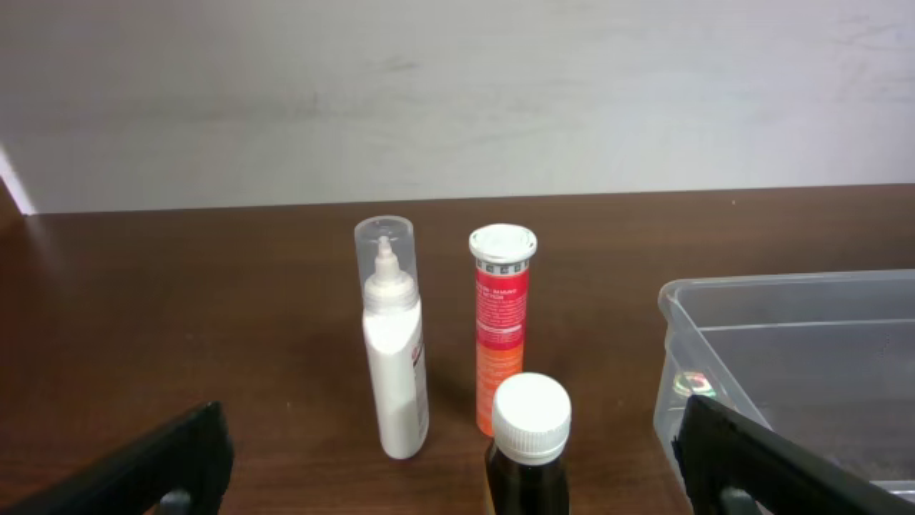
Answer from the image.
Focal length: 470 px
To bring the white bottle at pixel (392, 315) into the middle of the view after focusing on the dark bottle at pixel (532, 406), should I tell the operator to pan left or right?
Left
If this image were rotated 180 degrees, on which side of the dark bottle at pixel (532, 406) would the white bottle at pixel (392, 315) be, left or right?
Right
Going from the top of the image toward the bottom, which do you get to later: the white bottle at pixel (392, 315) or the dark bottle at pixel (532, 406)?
The dark bottle
